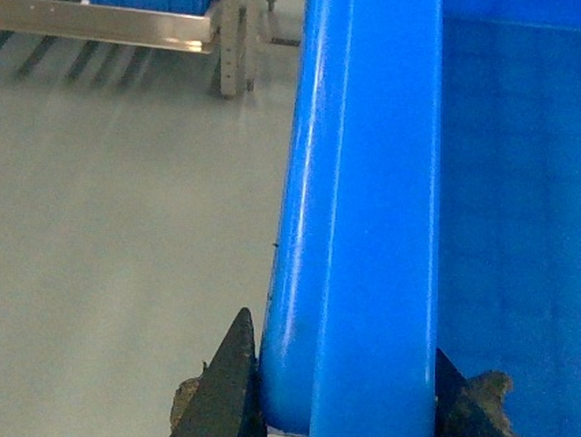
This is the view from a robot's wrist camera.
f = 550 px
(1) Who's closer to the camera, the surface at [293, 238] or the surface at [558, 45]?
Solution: It's the surface at [293, 238].
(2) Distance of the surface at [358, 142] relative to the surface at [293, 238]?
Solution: Straight line: 17 millimeters.
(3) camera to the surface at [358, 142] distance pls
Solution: Approximately 81 millimeters.
